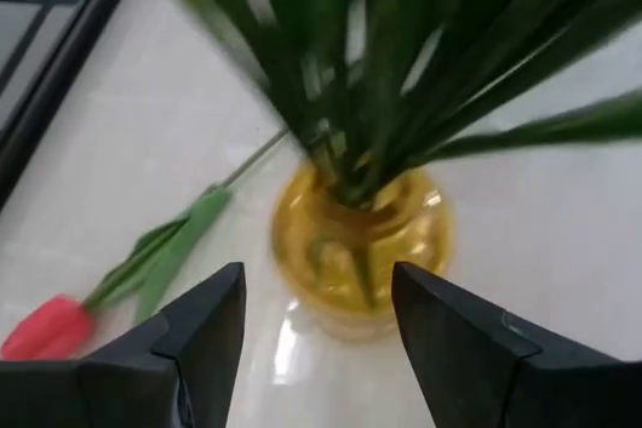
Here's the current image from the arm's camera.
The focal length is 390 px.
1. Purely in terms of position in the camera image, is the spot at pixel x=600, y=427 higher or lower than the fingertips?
lower
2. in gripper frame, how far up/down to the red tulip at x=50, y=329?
down 7.8 centimeters
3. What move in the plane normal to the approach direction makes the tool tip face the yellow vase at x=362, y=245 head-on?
right 1.4 centimeters, up 0.6 centimeters
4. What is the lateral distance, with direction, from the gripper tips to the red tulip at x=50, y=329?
left 13.9 centimeters
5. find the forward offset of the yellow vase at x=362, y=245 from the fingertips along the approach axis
1.1 centimeters
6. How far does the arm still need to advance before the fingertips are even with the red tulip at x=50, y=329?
8.3 centimeters
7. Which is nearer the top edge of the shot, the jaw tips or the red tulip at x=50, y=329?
the jaw tips
